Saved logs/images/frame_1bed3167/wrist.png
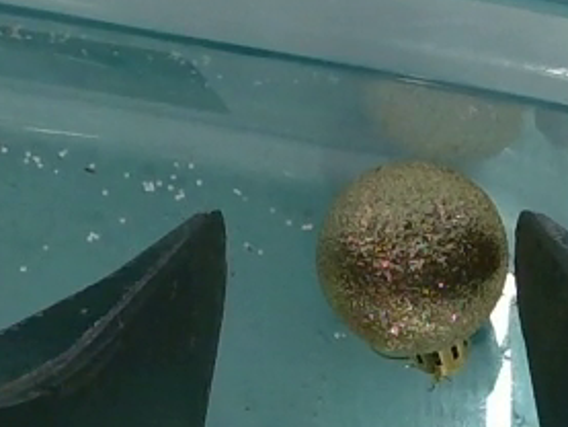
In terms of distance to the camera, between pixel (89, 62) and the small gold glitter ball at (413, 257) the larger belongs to pixel (89, 62).
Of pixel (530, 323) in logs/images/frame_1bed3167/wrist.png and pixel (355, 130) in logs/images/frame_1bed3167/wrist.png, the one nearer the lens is pixel (530, 323) in logs/images/frame_1bed3167/wrist.png.
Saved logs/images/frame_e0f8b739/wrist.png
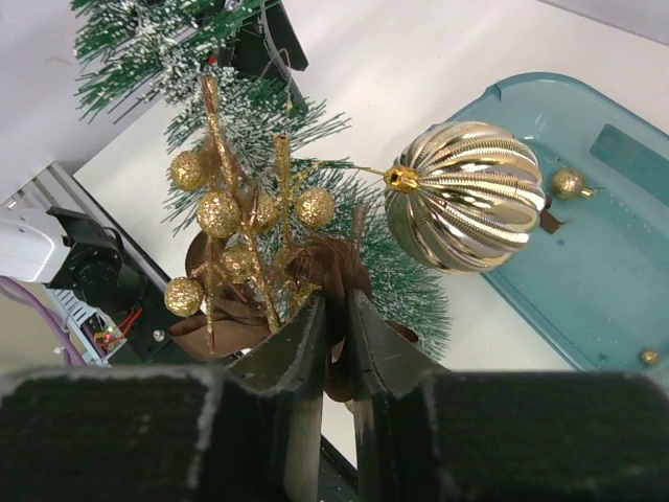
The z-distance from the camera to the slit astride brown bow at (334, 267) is 148 mm.
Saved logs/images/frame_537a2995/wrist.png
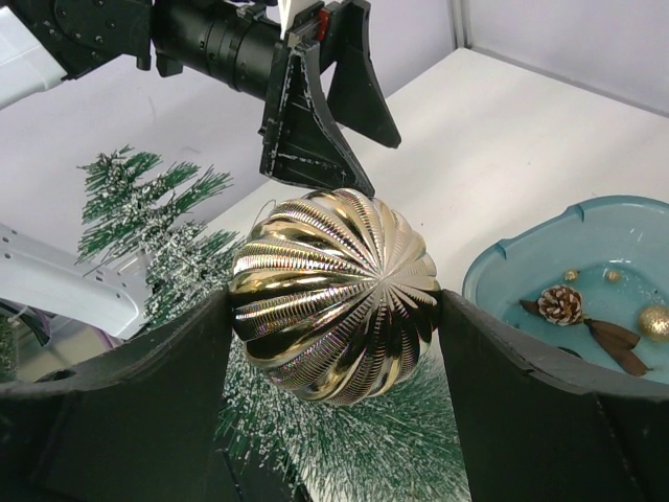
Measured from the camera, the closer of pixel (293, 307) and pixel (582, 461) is pixel (582, 461).
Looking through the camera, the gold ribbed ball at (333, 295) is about 124 mm away.
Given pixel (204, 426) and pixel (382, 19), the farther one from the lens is pixel (382, 19).
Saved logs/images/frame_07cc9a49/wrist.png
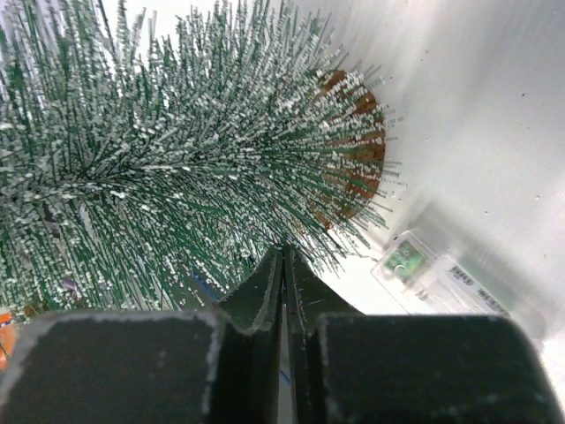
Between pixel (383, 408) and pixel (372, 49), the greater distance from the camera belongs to pixel (372, 49).
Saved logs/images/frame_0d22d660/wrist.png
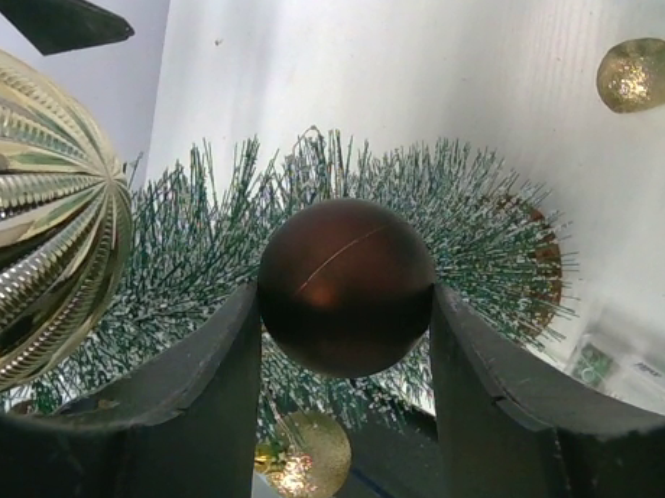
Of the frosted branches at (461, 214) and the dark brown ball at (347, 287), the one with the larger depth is the frosted branches.
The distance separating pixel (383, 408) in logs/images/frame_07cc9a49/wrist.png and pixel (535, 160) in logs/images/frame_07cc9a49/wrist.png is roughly 153 mm.
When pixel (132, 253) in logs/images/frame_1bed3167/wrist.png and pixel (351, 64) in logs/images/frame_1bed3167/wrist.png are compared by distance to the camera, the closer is pixel (351, 64) in logs/images/frame_1bed3167/wrist.png.
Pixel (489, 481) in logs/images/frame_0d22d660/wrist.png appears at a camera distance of 84 mm.
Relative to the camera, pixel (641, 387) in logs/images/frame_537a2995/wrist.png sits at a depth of 64 mm.
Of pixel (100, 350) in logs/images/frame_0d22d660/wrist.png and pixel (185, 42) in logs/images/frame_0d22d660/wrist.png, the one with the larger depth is pixel (185, 42) in logs/images/frame_0d22d660/wrist.png.
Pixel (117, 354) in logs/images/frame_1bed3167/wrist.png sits 93 mm from the camera.
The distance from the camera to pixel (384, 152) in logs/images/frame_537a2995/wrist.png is 740 mm.
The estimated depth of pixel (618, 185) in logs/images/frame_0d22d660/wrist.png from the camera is 289 mm.
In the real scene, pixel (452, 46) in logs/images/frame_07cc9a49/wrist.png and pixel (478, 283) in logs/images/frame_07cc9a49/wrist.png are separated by 112 mm, point to point.
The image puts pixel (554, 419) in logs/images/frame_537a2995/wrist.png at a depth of 68 mm.
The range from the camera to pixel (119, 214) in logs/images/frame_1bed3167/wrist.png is 183 mm.
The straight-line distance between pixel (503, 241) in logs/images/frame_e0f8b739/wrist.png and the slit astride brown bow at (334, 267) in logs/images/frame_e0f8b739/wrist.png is 90 mm.
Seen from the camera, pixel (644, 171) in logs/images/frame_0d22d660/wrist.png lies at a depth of 279 mm.
